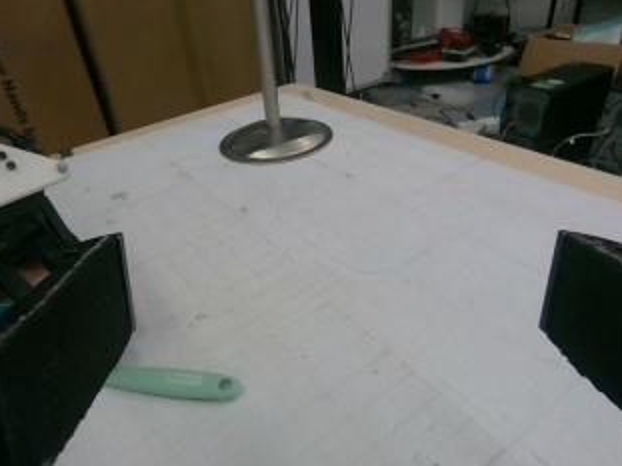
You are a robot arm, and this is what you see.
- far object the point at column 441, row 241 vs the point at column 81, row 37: The point at column 81, row 37
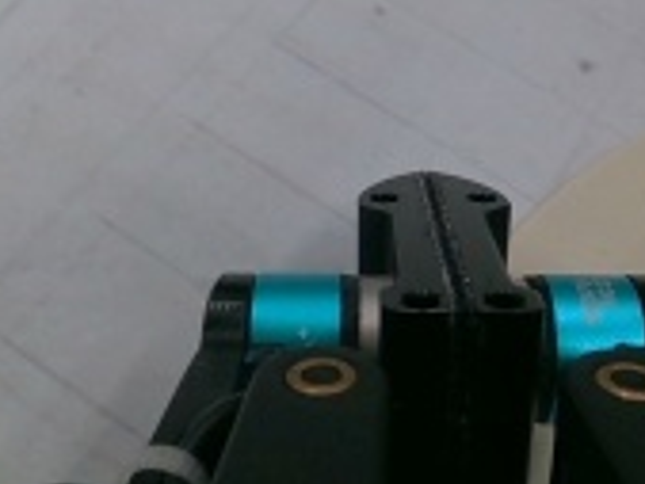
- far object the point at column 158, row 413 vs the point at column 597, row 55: The point at column 597, row 55
